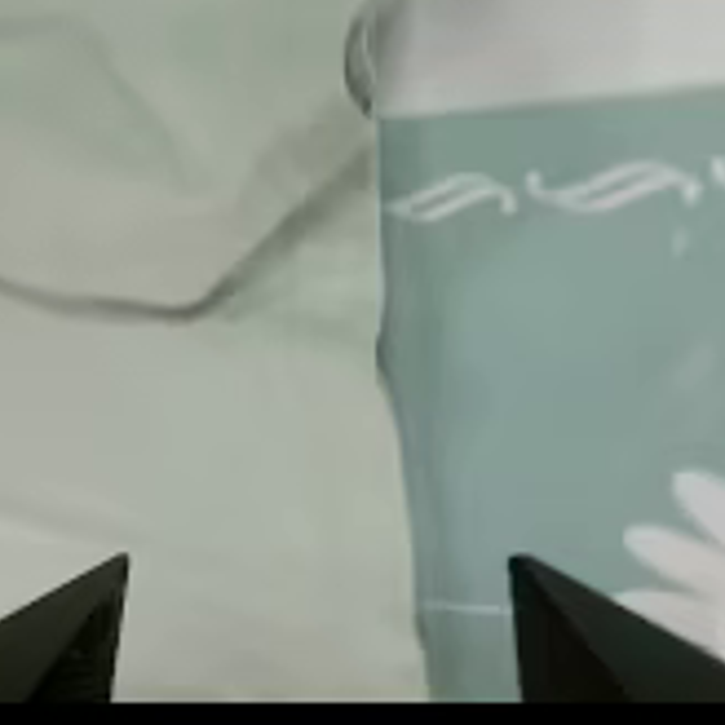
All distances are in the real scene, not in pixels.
what is distance between the spot at <634, 634> and the spot at <6, 41> -> 20.6 cm
Depth reading at the spot at <2, 130>? -> 26.9 cm
In this photo, does the spot at <81, 603> lie less than 30 cm from the point the shot was taken from? (yes/no) -> yes
how far behind the spot at <678, 669>, depth-wise, is the spot at <6, 41>? -> 11.2 cm
